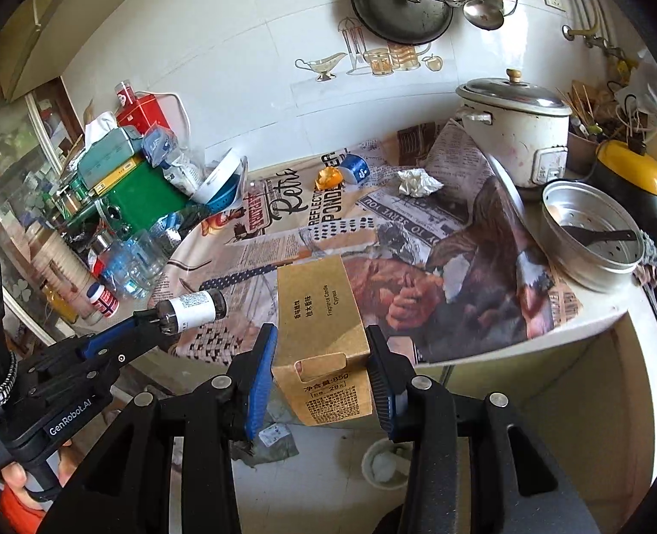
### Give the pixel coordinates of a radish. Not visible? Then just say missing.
missing

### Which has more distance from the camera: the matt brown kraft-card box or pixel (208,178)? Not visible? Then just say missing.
pixel (208,178)

